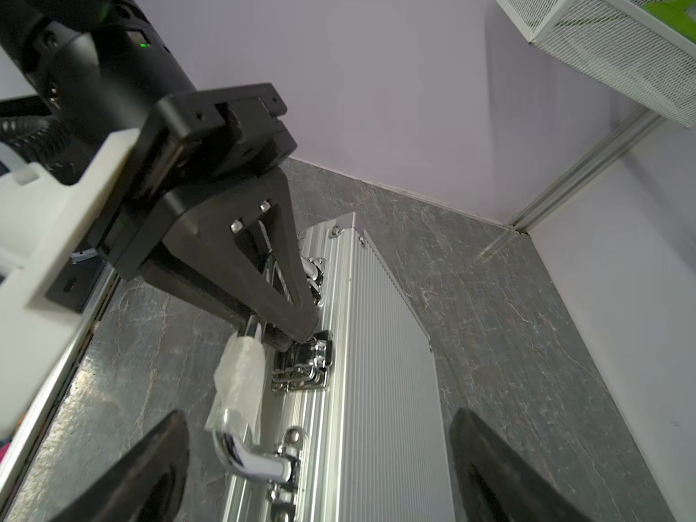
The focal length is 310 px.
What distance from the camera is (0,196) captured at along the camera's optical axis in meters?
0.081

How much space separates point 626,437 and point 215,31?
815mm

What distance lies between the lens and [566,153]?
2.118 ft

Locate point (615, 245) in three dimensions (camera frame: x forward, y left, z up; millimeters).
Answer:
(589, -461, 25)

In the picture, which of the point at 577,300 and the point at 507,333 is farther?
the point at 577,300

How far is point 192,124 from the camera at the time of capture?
0.308 feet

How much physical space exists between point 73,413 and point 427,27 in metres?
0.607

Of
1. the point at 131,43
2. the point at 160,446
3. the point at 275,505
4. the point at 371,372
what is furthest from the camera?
the point at 371,372

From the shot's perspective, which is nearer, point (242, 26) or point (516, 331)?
point (242, 26)

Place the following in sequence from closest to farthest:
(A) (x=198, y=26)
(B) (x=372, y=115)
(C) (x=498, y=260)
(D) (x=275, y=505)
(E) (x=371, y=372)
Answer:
(D) (x=275, y=505) < (E) (x=371, y=372) < (A) (x=198, y=26) < (B) (x=372, y=115) < (C) (x=498, y=260)

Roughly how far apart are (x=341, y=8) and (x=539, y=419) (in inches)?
23.29

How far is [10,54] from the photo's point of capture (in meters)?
0.099

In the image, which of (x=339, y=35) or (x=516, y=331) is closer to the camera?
(x=339, y=35)

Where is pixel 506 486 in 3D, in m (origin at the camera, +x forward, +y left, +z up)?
(0.071, -0.033, -0.045)

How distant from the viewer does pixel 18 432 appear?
212 millimetres

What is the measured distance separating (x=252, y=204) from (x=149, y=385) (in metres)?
0.227

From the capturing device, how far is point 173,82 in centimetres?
11.7

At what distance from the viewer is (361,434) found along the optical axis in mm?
154

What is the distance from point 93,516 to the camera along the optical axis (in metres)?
0.057

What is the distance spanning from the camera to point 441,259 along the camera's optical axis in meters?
0.545

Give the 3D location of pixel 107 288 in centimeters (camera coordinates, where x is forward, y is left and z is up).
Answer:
(28.9, 24.5, -2.5)

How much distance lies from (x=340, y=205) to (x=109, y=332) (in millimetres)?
359

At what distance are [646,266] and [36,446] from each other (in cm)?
79.5
